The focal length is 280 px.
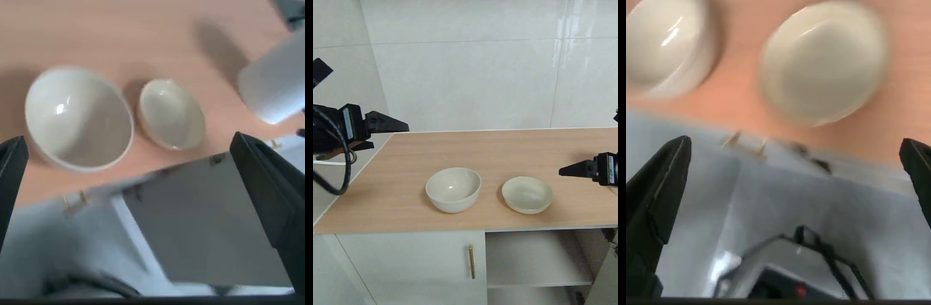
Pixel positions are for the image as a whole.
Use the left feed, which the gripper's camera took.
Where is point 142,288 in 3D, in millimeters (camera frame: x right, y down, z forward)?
(-46, 609, 1235)

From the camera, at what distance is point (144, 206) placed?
45.25 inches

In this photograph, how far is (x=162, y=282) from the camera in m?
1.308

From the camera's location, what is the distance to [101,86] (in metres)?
0.376

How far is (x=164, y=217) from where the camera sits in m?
1.097

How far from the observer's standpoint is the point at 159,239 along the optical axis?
1182 millimetres

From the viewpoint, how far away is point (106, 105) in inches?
15.10

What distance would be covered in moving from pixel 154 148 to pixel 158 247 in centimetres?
84.7

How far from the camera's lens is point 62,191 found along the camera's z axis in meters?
0.356

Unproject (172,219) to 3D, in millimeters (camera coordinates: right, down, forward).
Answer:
(72, 256, 1073)

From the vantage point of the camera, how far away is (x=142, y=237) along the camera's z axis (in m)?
1.288

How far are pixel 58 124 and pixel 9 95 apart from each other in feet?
0.261
